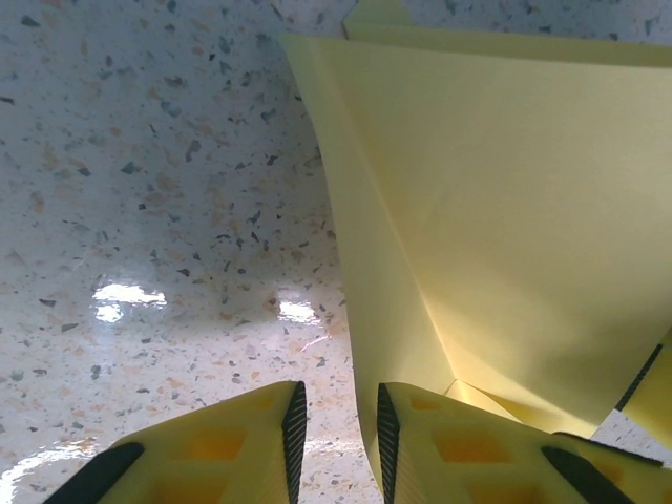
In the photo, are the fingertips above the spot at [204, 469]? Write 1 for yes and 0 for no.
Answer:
1
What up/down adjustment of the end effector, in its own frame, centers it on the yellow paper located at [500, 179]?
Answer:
up: 4.4 cm
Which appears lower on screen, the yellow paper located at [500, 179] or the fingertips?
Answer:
the fingertips
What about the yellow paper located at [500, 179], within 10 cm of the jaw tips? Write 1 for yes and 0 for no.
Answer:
1
